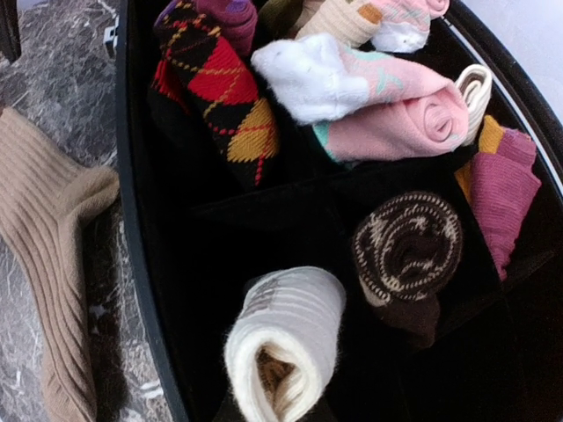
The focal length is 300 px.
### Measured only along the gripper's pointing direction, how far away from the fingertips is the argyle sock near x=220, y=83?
That'd be 7.3 centimetres.

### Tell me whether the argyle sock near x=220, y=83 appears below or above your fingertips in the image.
The argyle sock near x=220, y=83 appears above the fingertips in the image.

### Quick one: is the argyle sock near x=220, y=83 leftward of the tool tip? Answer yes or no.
Yes.

